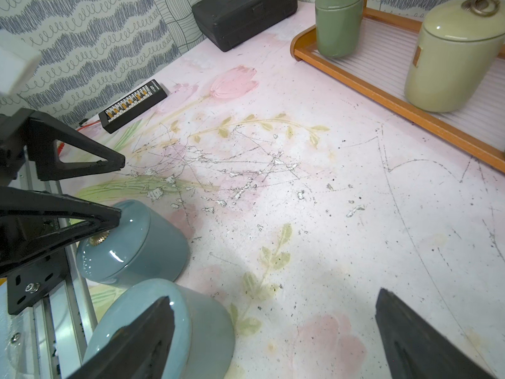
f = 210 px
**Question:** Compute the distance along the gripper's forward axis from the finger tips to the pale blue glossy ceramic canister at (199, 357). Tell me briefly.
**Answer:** 1.9 centimetres along the approach axis.

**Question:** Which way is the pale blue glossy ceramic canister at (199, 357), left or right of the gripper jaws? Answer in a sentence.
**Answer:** The answer is left.

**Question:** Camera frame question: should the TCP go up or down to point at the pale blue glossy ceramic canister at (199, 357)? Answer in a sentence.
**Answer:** I'd say down.

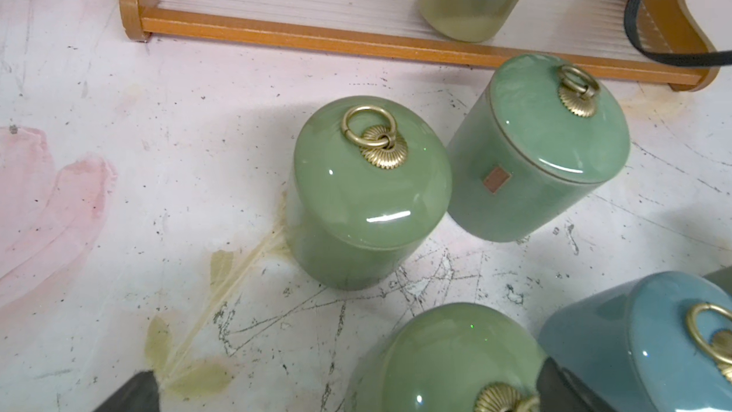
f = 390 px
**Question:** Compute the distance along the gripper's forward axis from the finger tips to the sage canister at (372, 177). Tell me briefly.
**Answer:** 8.5 centimetres along the approach axis.

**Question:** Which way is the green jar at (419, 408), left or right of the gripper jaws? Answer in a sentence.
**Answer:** The answer is right.

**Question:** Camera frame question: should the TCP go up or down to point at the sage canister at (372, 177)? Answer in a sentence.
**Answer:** I'd say up.

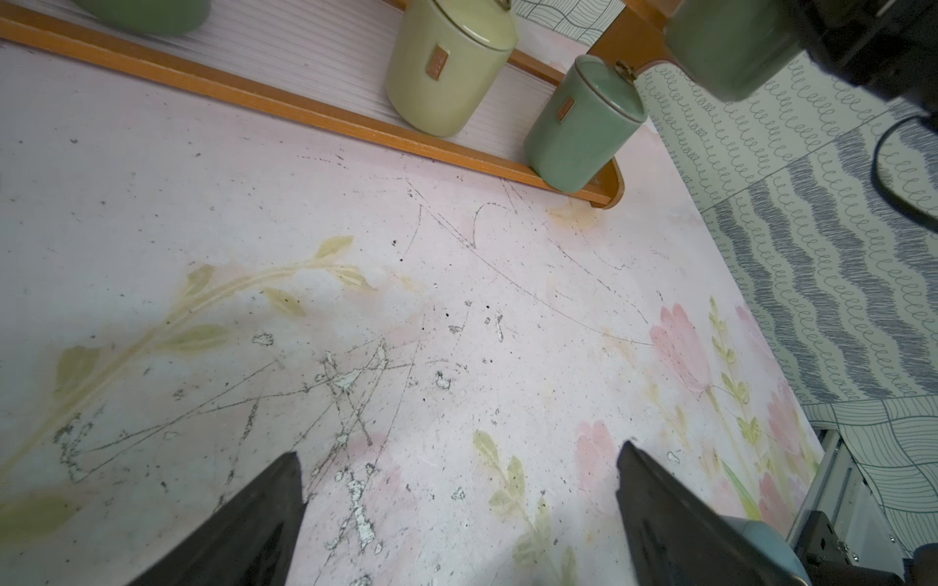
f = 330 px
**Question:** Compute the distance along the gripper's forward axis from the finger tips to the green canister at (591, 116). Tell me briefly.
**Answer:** 24.0 centimetres along the approach axis.

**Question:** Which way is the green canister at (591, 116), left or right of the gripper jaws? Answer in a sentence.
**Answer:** The answer is right.

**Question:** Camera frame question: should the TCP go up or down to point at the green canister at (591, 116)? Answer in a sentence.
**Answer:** I'd say up.

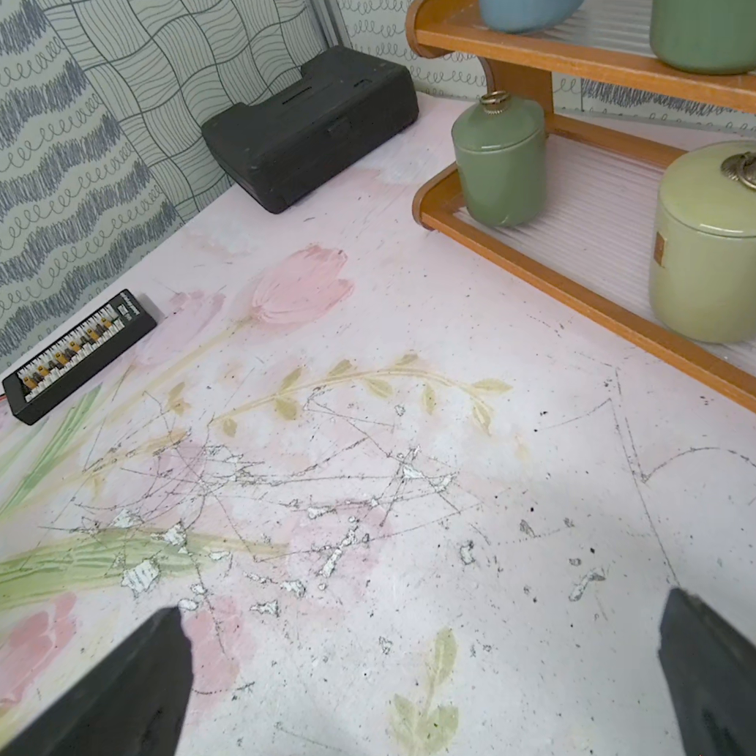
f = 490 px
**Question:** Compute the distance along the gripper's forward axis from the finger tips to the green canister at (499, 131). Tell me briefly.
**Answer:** 34.8 centimetres along the approach axis.

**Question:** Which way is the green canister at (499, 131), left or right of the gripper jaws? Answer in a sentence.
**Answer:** The answer is right.

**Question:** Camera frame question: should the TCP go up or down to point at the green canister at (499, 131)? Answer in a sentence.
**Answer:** I'd say up.

